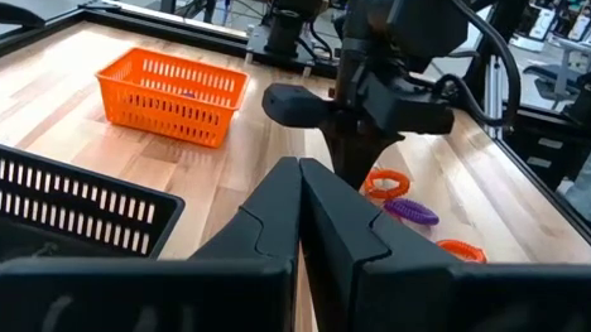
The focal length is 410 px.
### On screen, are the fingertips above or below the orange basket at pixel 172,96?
In the image, the fingertips are below the orange basket at pixel 172,96.

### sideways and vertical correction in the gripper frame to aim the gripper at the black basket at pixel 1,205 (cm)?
The sideways and vertical offset from the gripper's axis to the black basket at pixel 1,205 is 20.2 centimetres left and 11.0 centimetres down.

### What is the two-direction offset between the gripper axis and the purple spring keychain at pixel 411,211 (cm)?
Move the gripper 13.0 centimetres right and 17.6 centimetres down.

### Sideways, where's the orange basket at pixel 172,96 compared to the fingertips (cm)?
It comes to 10.8 centimetres left.

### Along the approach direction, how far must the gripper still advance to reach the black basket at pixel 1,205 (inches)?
6.1 inches from the fingertips.

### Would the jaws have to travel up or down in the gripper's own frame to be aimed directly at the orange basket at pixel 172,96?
In the gripper's own frame, pointing straight at the orange basket at pixel 172,96 requires the gripper to move down.

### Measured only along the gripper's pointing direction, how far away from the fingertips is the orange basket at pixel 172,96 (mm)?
Around 300 millimetres to go.

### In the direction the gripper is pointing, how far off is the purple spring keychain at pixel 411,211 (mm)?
That'd be 246 millimetres.

